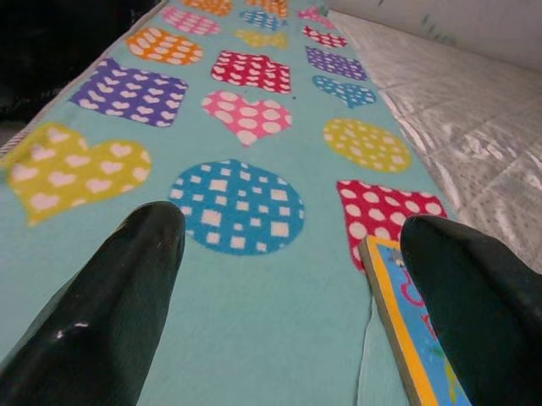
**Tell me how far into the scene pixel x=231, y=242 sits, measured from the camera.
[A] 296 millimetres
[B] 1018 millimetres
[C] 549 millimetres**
[A]

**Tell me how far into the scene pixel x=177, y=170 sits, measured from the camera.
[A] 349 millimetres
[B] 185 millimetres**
[A]

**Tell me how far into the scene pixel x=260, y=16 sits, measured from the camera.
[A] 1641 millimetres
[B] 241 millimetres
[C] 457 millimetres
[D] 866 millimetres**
[D]

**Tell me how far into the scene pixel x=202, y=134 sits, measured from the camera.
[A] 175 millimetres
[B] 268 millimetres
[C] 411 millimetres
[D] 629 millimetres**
[C]

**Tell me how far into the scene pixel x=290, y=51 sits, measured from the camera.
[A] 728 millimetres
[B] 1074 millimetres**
[A]

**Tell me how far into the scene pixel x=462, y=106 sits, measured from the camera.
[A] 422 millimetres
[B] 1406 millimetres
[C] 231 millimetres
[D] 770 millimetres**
[D]

